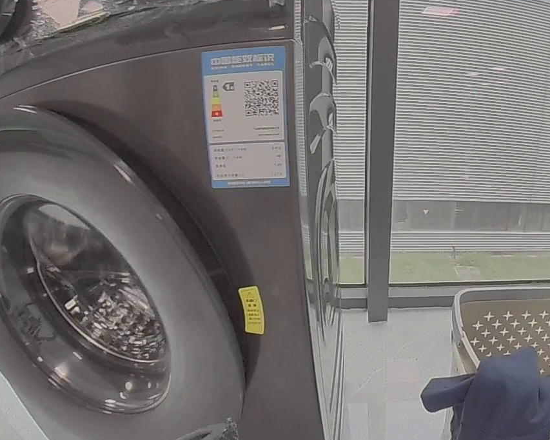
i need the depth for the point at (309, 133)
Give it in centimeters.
30.8 centimeters
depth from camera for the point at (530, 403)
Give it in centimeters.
26.8 centimeters
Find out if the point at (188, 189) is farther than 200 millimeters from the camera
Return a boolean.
true
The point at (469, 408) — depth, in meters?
0.326 meters
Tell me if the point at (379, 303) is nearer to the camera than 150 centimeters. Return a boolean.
true
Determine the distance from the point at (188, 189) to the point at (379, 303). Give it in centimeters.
85.7 centimeters
